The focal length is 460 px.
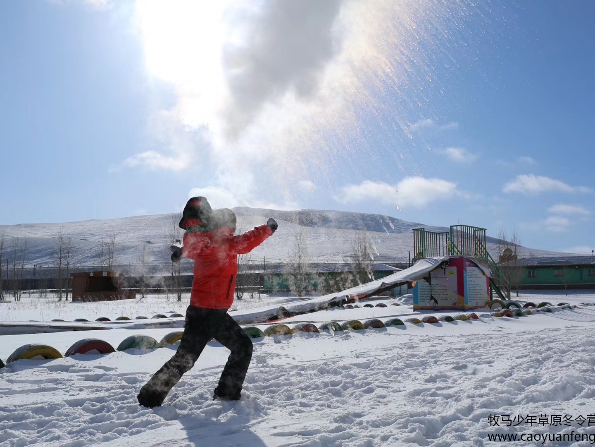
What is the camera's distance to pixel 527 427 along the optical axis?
9.89 ft

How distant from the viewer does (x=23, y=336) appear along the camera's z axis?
7.52m

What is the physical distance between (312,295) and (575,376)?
110ft

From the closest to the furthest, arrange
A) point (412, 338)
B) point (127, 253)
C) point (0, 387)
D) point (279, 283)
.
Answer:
point (0, 387) < point (412, 338) < point (279, 283) < point (127, 253)

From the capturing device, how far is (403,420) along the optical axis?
10.4ft

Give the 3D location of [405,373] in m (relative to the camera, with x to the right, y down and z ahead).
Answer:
(1.14, 1.59, 4.84)

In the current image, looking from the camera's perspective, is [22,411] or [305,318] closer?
[22,411]

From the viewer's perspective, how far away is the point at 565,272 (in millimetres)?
42755

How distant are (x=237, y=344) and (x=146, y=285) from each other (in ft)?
157

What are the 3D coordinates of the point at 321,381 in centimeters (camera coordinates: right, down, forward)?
(23, 151, 434)

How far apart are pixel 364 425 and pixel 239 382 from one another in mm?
1069

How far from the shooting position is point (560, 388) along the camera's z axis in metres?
3.94

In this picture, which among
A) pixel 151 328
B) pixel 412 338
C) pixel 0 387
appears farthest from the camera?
pixel 151 328

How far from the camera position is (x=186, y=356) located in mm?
3493

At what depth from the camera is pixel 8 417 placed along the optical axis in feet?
10.5

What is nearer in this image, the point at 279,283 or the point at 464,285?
the point at 464,285

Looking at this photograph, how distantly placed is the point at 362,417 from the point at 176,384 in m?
1.80

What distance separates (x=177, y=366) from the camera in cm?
347

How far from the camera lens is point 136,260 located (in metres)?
73.6

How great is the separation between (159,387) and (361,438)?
1.56 metres

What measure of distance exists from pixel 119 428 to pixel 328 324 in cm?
589

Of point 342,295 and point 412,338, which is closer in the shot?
point 412,338

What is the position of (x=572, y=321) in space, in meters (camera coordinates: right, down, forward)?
(7.23, 2.58, 11.97)
